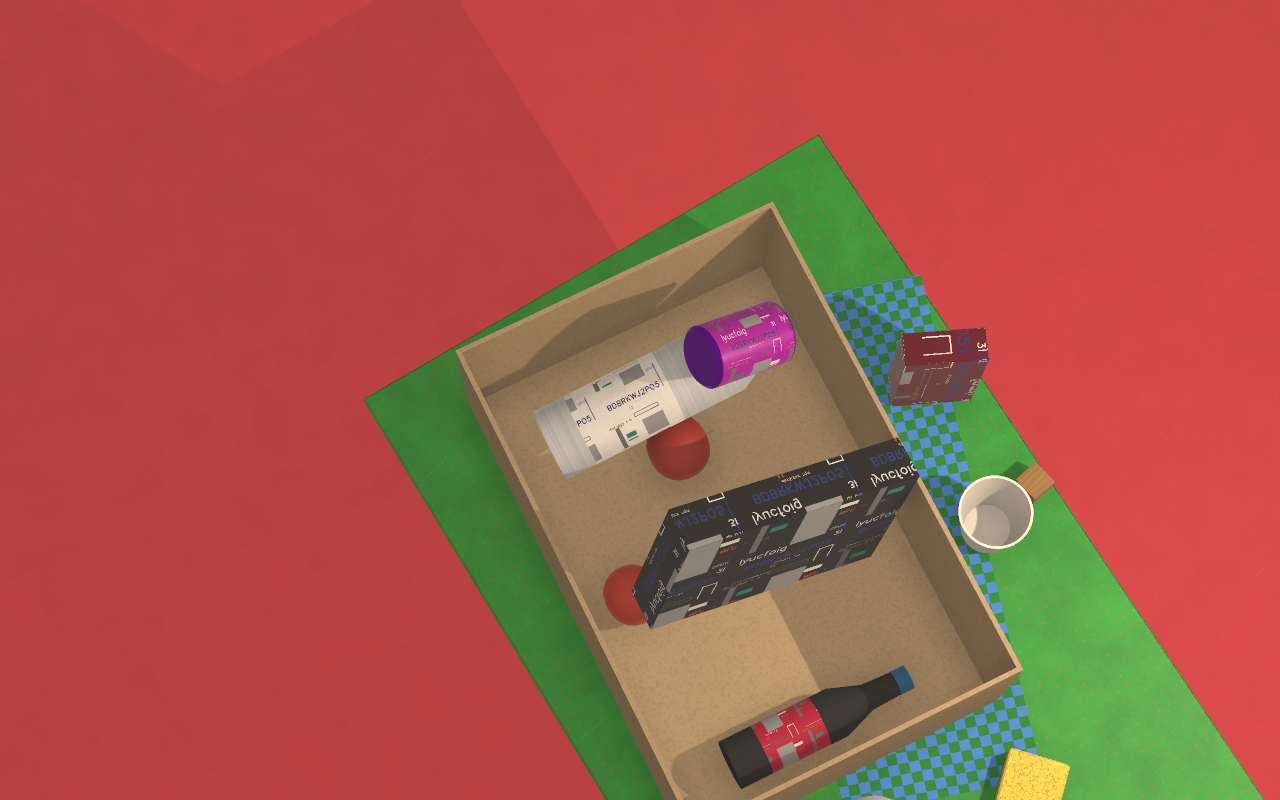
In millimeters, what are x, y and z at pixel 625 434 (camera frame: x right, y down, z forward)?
(-17, 40, 3059)

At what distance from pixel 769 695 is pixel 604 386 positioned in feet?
1.345

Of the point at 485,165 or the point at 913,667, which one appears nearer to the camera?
the point at 913,667

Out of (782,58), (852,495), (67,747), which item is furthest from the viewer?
(782,58)

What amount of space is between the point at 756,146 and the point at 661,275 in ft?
3.086

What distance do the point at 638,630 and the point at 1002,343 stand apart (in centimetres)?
100.0

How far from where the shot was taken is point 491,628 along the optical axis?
3.782 meters

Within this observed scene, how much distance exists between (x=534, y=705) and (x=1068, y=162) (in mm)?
1132

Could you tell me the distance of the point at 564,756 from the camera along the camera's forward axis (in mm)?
3735

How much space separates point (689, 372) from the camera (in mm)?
3050

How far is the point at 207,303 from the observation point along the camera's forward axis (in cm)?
390.8

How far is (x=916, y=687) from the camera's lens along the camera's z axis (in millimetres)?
3104

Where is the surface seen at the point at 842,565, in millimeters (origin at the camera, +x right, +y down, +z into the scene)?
(234, 191, 3076)

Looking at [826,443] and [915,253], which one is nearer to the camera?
[826,443]

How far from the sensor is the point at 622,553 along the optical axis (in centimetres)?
314.6

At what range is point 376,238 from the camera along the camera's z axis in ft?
12.907

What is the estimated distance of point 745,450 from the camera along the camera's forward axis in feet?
10.427

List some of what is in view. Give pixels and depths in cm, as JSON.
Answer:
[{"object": "box", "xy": [937, 366], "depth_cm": 303.5}, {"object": "block", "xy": [1035, 482], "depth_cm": 313.7}]
